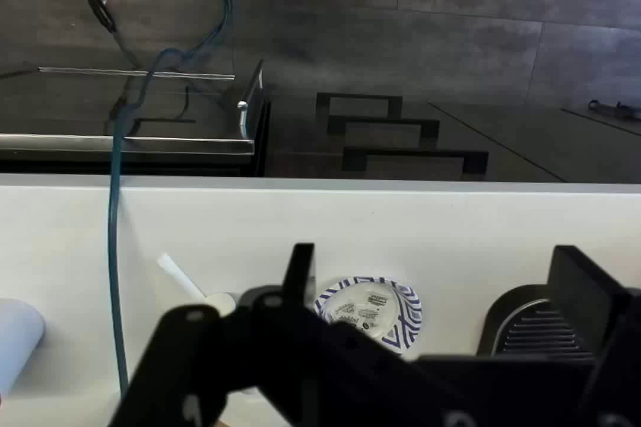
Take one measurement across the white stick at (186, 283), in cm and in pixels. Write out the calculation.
True span ≈ 7.4 cm
Opposite edges: (159, 256), (202, 299)
Apparent span = sqrt((202 - 159)^2 + (299 - 256)^2) = 61 px
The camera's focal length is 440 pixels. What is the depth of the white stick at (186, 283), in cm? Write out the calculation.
Distance = focal length * true span / apparent span = 440 * 7.4 / 61 = 53.4 cm
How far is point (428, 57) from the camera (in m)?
1.32
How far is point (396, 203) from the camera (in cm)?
52.9
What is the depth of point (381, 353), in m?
0.09
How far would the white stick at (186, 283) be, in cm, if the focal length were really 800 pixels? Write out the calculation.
Distance = focal length * true span / apparent span = 800 * 7.4 / 61 = 97.0 cm
